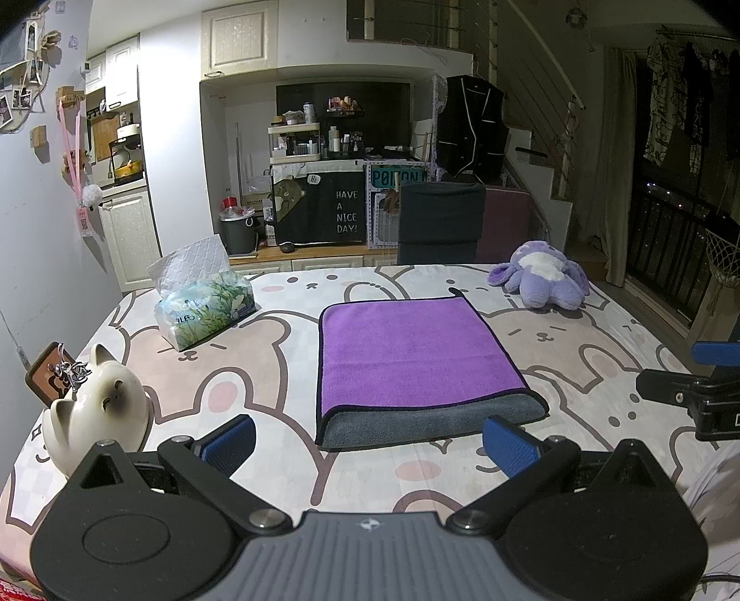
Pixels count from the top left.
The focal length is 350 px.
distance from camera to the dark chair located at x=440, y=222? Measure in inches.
approximately 53.5 in

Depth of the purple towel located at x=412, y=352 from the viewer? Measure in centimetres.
approximately 52.7 cm

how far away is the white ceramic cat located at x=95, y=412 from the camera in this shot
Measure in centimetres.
approximately 29.3 cm

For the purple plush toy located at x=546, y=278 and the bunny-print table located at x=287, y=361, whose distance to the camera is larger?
the purple plush toy

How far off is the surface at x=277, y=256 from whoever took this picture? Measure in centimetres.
approximately 222.6 cm

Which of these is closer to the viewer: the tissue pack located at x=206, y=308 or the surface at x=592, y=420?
the surface at x=592, y=420

